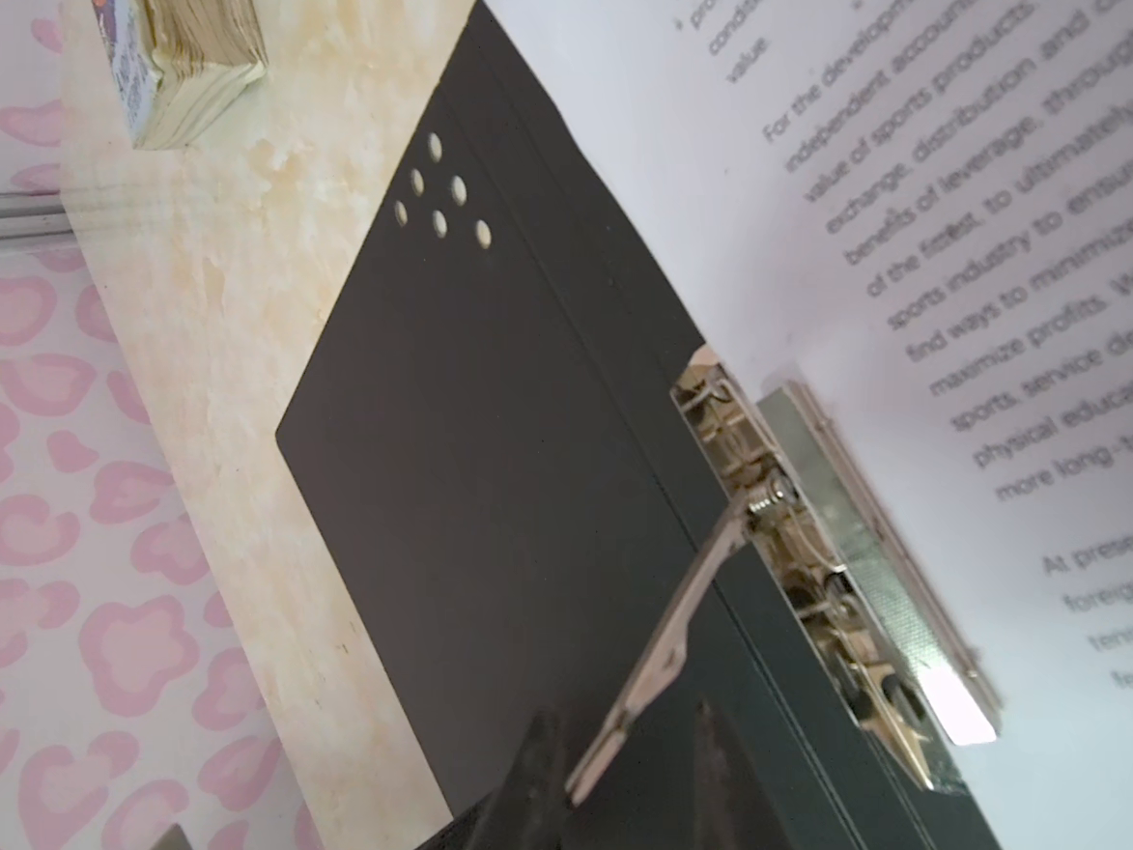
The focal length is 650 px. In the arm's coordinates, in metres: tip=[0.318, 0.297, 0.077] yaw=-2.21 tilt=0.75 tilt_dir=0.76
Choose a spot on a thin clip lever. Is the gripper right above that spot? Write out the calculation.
Thin clip lever: pixel (667, 626)
Spot straight below the gripper: (819, 550)
Offset right in the picture ≈ -0.032 m
Offset up in the picture ≈ -0.030 m
Picture right, in the arm's axes = (cos(yaw), sin(yaw)) = (cos(-2.21), sin(-2.21)) = (-0.597, -0.803)
Picture up, in the arm's axes = (-sin(yaw), cos(yaw)) = (0.803, -0.597)
Move = offset right × picture right + offset up × picture up = -0.032 × (-0.597, -0.803) + (-0.030) × (0.803, -0.597) = (-0.005, 0.044) m
New position = tip + move = (0.318, 0.297) + (-0.005, 0.044) = (0.313, 0.341) m
Distance to move = √((-0.005)² + 0.044²) = 0.044 m
Lined up (within 0.02 m)? 0.044 ≥ 0.02, so no
